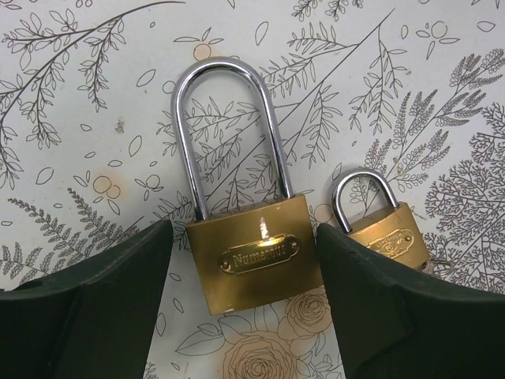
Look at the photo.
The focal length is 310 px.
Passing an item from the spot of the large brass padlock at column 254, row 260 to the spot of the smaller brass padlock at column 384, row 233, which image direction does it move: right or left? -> right
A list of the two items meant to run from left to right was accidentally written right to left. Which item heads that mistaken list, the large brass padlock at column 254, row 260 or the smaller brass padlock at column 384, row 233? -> the smaller brass padlock
